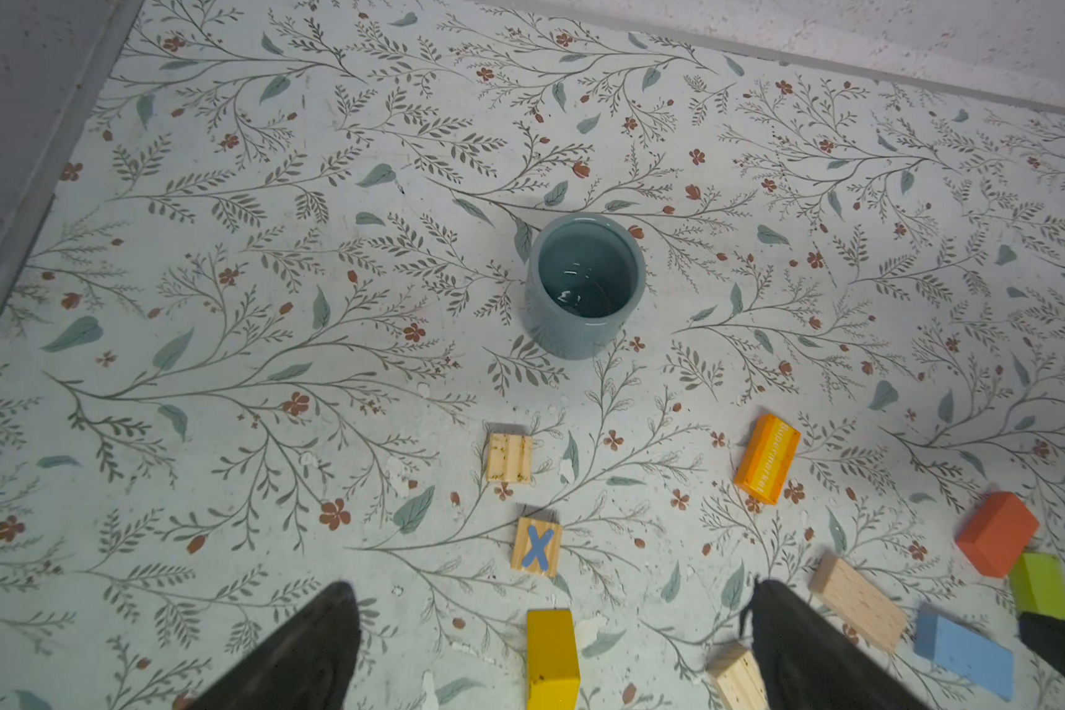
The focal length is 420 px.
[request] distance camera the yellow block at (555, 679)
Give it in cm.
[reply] approximately 24.1 cm
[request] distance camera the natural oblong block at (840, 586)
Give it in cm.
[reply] approximately 29.4 cm
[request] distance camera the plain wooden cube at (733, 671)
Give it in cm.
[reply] approximately 26.9 cm
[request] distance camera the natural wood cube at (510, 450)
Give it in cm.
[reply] approximately 28.8 cm
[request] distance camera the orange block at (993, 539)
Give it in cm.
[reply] approximately 32.1 cm
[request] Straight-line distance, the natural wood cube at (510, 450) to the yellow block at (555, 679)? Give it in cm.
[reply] approximately 12.9 cm
